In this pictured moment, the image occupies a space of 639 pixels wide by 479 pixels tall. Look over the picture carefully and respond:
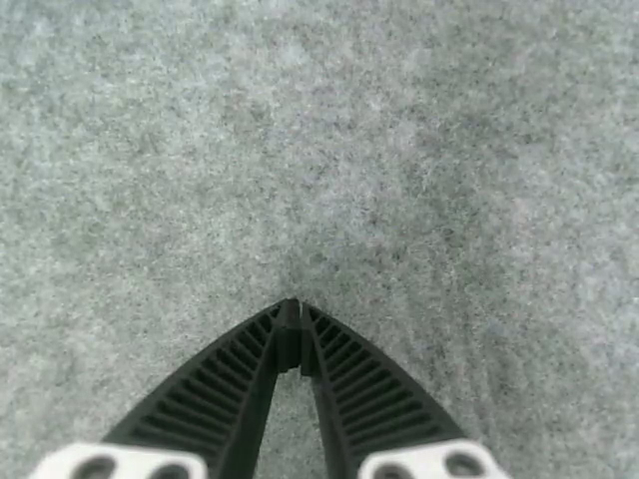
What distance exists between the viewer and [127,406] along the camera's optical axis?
13.5cm

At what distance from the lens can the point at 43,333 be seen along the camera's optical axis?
0.136 meters

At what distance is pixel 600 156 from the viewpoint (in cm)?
14.6

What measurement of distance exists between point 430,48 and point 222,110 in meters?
0.071

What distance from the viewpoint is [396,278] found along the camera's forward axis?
140 millimetres

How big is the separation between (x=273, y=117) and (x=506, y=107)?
76 millimetres

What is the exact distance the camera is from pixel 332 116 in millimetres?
145

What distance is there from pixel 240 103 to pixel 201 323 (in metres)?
0.071

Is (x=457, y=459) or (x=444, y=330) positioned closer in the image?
(x=457, y=459)

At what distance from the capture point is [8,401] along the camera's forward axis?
0.134 meters

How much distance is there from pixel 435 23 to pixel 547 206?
0.229 feet

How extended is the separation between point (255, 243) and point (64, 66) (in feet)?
0.275

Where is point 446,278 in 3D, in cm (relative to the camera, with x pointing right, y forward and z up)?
(3.7, 14.1, -1.2)

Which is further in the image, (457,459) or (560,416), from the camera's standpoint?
(560,416)

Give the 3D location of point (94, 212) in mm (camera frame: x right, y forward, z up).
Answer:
(-73, 140, 9)

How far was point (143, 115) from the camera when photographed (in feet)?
0.471

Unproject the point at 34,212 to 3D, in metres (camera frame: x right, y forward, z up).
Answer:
(-0.091, 0.139, 0.009)

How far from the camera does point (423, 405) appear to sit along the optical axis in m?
0.089

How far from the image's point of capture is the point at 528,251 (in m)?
0.141

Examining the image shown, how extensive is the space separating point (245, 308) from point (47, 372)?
6.1 cm

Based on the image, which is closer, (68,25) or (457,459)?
(457,459)
